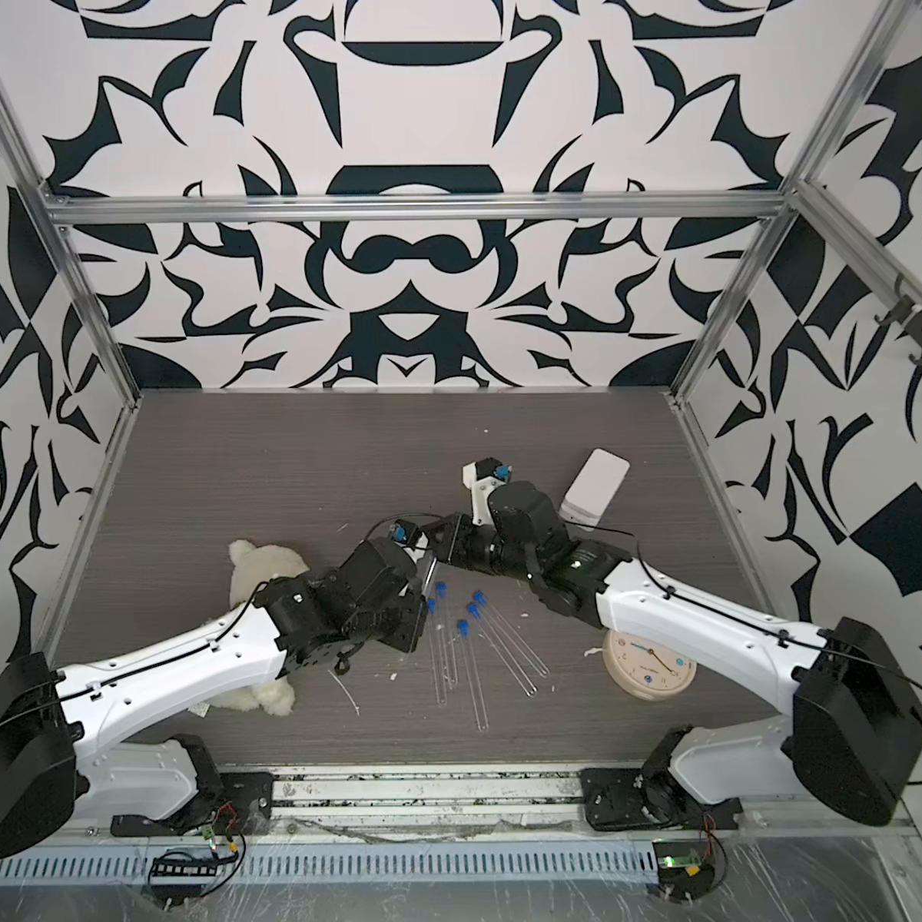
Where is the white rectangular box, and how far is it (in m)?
(600, 476), 1.036 m
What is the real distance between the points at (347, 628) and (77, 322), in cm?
83.3
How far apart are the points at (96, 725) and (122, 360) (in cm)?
91.9
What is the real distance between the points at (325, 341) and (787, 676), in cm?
93.1
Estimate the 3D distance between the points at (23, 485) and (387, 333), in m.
0.69
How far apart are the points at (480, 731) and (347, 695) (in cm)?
19.3
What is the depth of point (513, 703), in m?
0.84
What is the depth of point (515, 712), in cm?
83.2
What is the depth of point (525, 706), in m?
0.83
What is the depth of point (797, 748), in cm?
45.3
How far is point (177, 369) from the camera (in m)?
1.21
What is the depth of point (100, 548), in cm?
102.3
